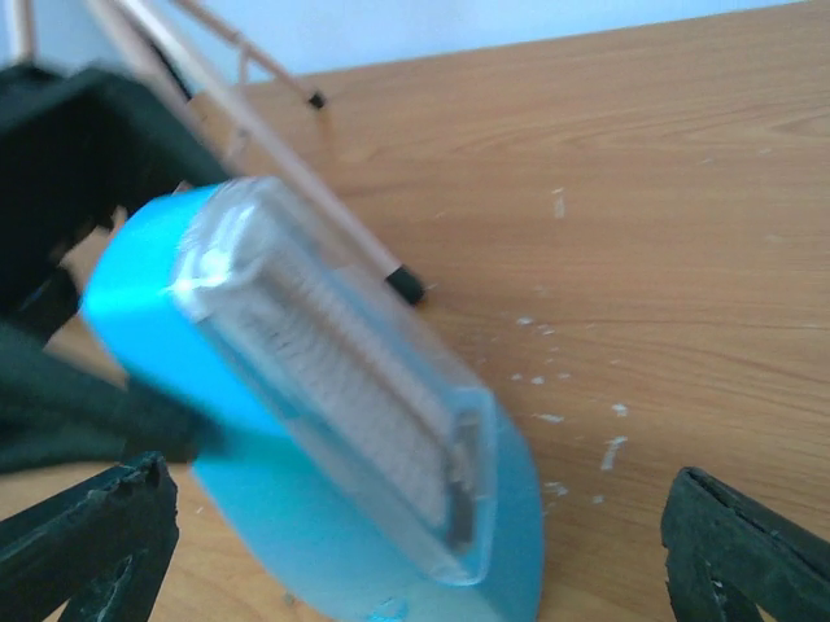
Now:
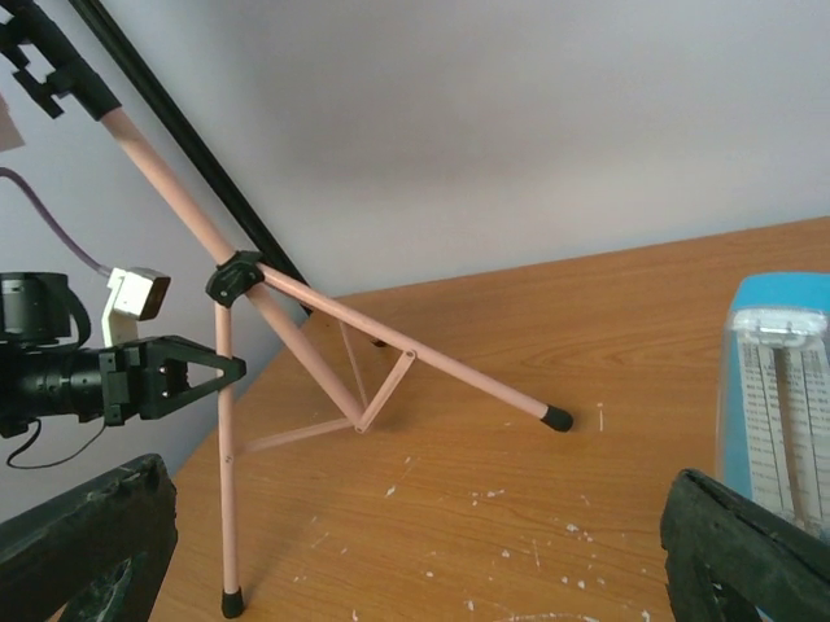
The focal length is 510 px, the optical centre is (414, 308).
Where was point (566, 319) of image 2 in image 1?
[512, 104]
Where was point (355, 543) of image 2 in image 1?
hidden
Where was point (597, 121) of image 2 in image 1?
out of view
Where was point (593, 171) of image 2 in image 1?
out of view
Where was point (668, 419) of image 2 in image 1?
[642, 203]
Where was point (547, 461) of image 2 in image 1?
[490, 252]
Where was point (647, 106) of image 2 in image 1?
out of view
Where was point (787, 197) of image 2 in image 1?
out of view
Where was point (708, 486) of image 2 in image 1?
on the gripper
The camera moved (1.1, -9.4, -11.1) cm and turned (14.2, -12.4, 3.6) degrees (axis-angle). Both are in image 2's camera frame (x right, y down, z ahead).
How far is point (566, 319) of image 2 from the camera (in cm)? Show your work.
Match in image 1: (512, 104)
Lens distortion: small
With the camera's turn undone = (512, 104) rotated by (-14.2, 12.4, -3.6) degrees = (613, 223)
Shift in y = 223 - 319 = -96 px
Pixels from centre = 223 - 308 = -85 px
Depth = (focal length × move down - pixels from centre × move ahead) / shift = (510 × (-9.4) - (-85) × (-11.1)) / (-96) = (-4794 - 943.5) / (-96) = -5737.5 / (-96) = 59.8 cm
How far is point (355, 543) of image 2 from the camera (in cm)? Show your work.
Match in image 1: hidden, so can't triangulate
Depth ≈ 48.3 cm
